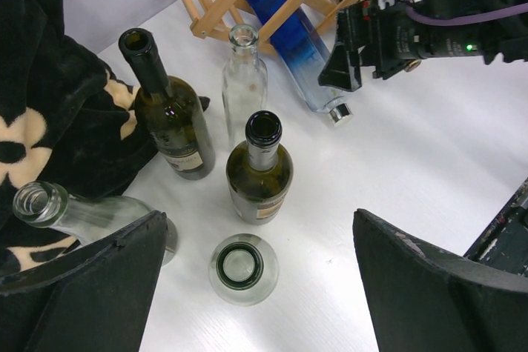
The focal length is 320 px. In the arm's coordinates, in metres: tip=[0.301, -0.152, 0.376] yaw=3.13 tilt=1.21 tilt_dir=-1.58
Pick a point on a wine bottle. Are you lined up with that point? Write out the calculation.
Wine bottle: pixel (87, 218)
Where the gripper would land, going straight down: (259, 262)
Offset right in the picture ≈ -0.143 m
Offset up in the picture ≈ 0.020 m
Picture right, in the arm's axes = (cos(yaw), sin(yaw)) = (cos(3.13), sin(3.13)) = (-1.000, 0.012)
Picture up, in the arm's axes = (-sin(yaw), cos(yaw)) = (-0.012, -1.000)
Move = offset right * picture right + offset up * picture up = -0.143 * (-1.000, 0.012) + 0.020 * (-0.012, -1.000) = (0.143, -0.022) m
Goal = tip + move = (0.301, -0.152) + (0.143, -0.022) = (0.444, -0.174) m
Distance to move = sqrt(0.143^2 + (-0.022)^2) = 0.145 m
Lined up (within 0.02 m)? 0.145 >= 0.02, so no
